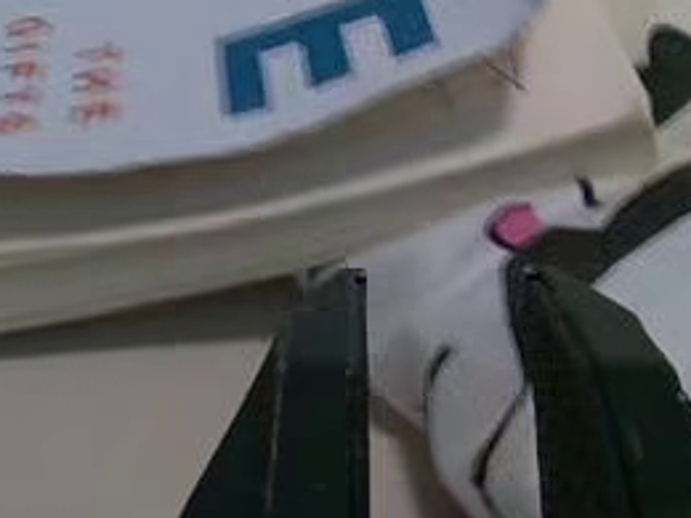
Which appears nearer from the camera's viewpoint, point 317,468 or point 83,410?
point 317,468

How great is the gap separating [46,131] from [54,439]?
5.7cm

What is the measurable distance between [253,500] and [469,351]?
117 mm

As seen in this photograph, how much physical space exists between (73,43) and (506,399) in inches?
4.44

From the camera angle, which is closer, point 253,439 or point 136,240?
point 253,439

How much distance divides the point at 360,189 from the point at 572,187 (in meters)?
0.041

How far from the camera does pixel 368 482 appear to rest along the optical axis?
0.079 meters

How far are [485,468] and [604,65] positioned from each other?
80 millimetres

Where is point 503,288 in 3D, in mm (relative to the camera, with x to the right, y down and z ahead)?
(27, 5, 187)

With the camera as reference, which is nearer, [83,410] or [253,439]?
[253,439]

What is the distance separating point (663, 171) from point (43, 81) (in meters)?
0.120

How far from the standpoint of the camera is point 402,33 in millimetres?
199

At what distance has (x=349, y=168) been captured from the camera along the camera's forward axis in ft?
0.674

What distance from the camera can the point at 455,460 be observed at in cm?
19.0

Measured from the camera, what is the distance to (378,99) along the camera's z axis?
193mm

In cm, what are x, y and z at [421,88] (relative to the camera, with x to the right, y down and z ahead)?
(1.4, -3.2, 20.2)

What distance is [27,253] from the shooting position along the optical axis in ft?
0.658

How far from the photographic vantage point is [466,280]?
0.198m

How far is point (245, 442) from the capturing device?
0.273 ft

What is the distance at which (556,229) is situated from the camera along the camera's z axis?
19.8 centimetres

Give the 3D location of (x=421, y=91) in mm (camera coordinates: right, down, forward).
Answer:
(14, -32, 203)
